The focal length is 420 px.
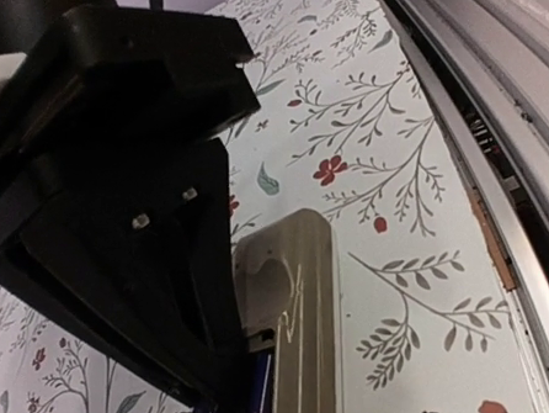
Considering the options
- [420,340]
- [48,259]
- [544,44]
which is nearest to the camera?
[48,259]

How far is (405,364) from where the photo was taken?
0.411 feet

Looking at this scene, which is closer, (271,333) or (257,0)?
(271,333)

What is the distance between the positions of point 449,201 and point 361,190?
0.141ft

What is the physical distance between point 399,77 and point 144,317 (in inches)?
7.70

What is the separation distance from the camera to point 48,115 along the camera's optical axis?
7.8 centimetres

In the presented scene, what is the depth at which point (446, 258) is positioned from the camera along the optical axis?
0.465ft

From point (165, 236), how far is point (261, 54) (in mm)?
272

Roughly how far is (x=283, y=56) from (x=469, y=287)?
0.26 m

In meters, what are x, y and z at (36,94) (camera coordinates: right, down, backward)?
(-0.049, -0.023, -0.076)

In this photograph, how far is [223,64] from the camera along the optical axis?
0.325 feet

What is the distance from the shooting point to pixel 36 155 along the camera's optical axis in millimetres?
87

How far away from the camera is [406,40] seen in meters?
0.26

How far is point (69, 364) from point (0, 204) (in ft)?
0.57

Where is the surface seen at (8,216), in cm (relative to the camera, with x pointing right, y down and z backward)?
(-6.3, 0.2, -8.6)

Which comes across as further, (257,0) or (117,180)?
(257,0)

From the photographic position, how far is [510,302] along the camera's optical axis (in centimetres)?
11.8

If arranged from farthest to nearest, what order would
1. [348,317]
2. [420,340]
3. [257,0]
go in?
[257,0] > [348,317] > [420,340]

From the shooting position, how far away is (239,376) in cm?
12.1

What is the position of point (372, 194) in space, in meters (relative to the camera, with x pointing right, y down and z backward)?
(0.043, -0.006, -0.181)

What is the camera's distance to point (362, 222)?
0.571ft

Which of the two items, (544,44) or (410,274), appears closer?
(410,274)

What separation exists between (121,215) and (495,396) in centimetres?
11.4
